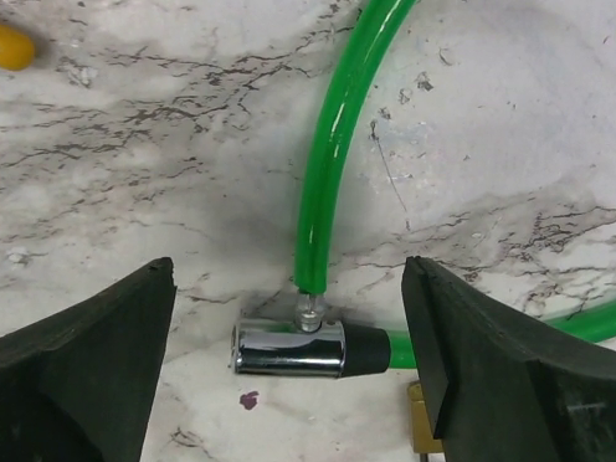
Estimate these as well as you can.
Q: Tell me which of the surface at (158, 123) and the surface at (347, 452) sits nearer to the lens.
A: The surface at (158, 123)
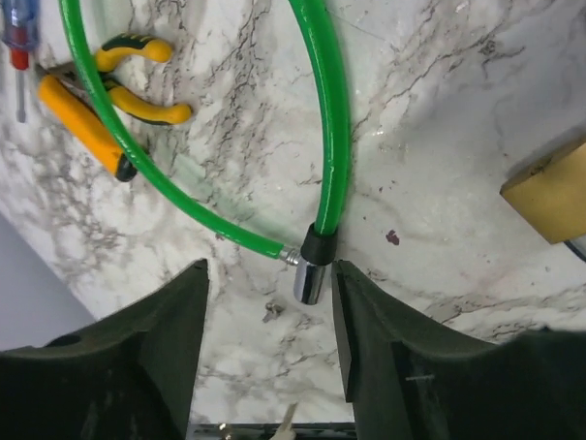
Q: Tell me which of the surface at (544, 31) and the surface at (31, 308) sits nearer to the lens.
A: The surface at (544, 31)
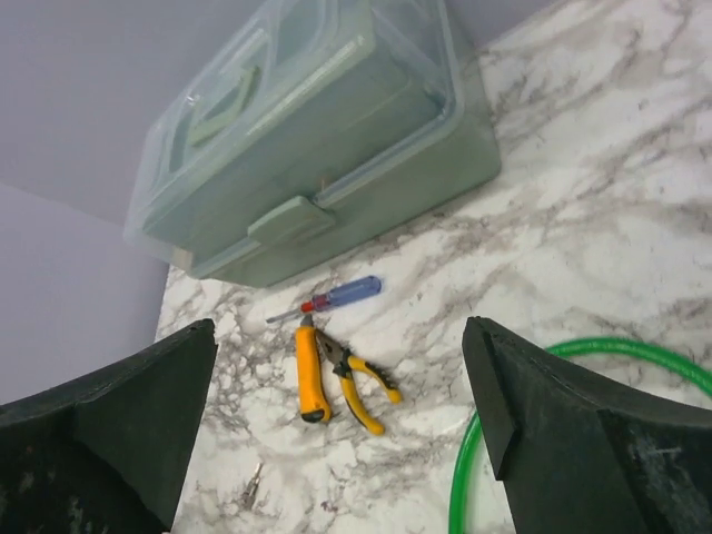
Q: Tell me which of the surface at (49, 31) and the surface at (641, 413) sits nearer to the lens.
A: The surface at (641, 413)
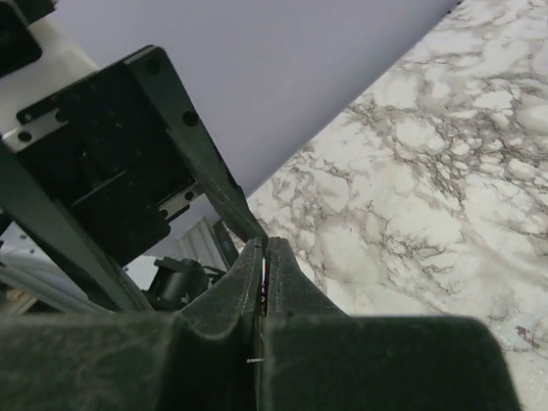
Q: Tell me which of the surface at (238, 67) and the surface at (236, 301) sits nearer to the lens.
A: The surface at (236, 301)
